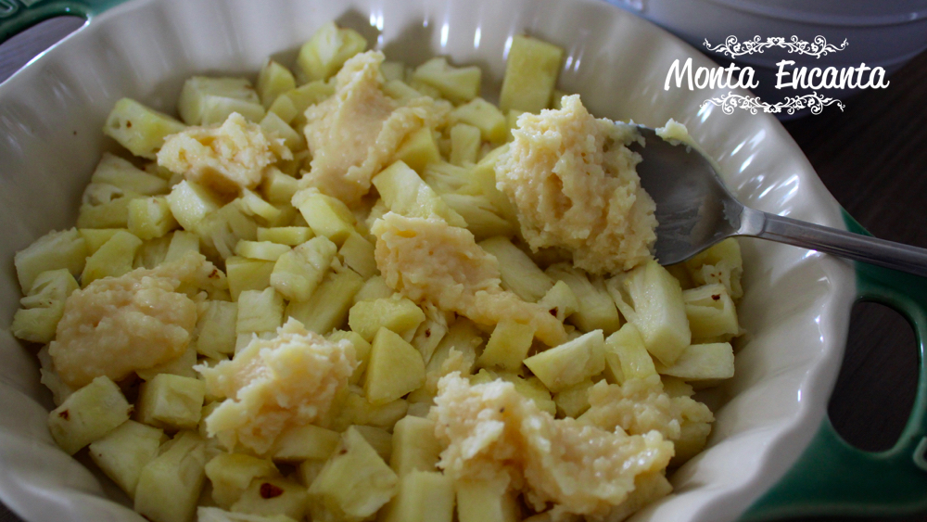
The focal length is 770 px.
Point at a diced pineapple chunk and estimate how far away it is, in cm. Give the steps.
Position in the image: (653, 309)
Edges: (632, 270), (679, 356)
Apparent size = √((679 − 632)² + (356 − 270)²) = 98 px
Real size ≈ 2.9 cm
Depth = focal length × real size ÷ apparent size = 770 × 2.9 ÷ 98 = 22.8 cm
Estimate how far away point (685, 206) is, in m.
0.24
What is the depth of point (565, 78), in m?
0.29
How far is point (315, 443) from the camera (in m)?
0.20
